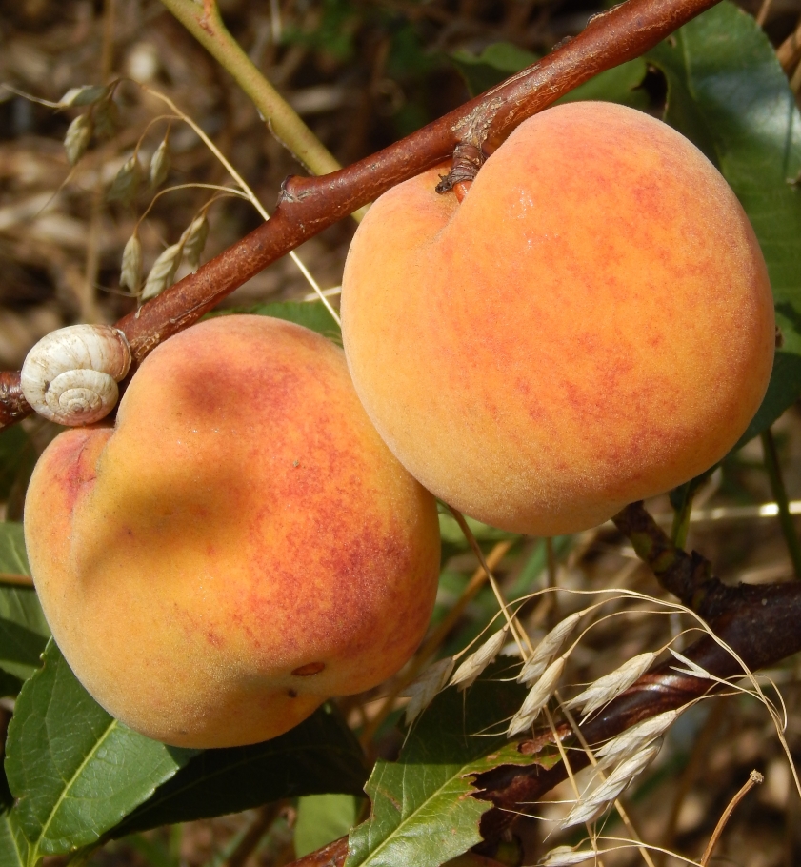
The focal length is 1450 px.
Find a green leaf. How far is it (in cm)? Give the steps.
Pixel: (259, 774)
Endpoints: (114, 829), (358, 745)
Apparent size = √((358 − 114)² + (829 − 745)²) = 258 px
Real size ≈ 4.9 cm
Depth = focal length × real size ÷ apparent size = 1450 × 4.9 ÷ 258 = 27.5 cm
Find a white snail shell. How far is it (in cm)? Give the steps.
Pixel: (76, 373)
Endpoints: (31, 406), (125, 337)
Apparent size = √((125 − 31)² + (406 − 337)²) = 117 px
Real size ≈ 1.9 cm
Depth = focal length × real size ÷ apparent size = 1450 × 1.9 ÷ 117 = 23.5 cm
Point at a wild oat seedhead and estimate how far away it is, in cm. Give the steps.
Pixel: (610, 787)
Endpoints: (560, 827), (661, 742)
Apparent size = √((661 − 560)² + (827 − 742)²) = 132 px
Real size ≈ 2.1 cm
Depth = focal length × real size ÷ apparent size = 1450 × 2.1 ÷ 132 = 23.1 cm
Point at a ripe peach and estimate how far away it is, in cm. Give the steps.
Pixel: (559, 320)
Endpoints: (372, 419), (746, 221)
Apparent size = √((746 − 372)² + (419 − 221)²) = 423 px
Real size ≈ 6.1 cm
Depth = focal length × real size ÷ apparent size = 1450 × 6.1 ÷ 423 = 20.9 cm
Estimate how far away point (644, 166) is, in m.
0.211
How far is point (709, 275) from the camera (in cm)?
20.7
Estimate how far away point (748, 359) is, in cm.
21.0
